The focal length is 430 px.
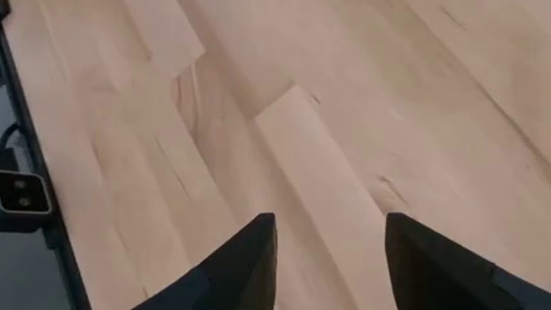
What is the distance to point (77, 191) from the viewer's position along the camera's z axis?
0.384 meters

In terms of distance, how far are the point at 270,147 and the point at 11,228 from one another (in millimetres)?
233

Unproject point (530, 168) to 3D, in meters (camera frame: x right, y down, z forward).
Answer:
(0.141, 0.007, 0.226)

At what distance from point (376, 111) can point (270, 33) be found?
108 millimetres

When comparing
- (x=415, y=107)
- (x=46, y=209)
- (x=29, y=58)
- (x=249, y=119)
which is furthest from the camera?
(x=29, y=58)

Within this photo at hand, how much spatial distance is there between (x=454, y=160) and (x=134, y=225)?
24.8 centimetres

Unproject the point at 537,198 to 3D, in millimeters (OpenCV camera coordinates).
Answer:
(142, 23, 222)

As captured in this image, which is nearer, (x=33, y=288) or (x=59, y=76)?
(x=59, y=76)

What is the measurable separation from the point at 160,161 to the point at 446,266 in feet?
0.986

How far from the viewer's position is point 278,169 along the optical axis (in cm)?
29.7

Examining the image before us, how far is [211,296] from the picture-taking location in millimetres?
64

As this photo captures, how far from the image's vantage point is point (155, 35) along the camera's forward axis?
38.0cm

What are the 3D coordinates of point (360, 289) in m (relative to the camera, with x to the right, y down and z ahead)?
(0.052, 0.082, 0.255)

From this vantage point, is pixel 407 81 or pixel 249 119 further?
pixel 249 119

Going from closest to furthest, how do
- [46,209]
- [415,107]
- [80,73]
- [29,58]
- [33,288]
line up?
[415,107] → [46,209] → [80,73] → [29,58] → [33,288]

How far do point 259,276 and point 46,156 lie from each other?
402 mm

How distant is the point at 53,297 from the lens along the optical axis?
1.501 m

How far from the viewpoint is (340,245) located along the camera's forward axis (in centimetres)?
26.6

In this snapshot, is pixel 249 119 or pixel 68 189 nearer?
pixel 249 119

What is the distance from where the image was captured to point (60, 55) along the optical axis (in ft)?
1.426

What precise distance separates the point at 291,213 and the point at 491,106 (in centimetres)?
14.2

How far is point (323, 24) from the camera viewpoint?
0.304 metres

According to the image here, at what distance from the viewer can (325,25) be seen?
303 millimetres
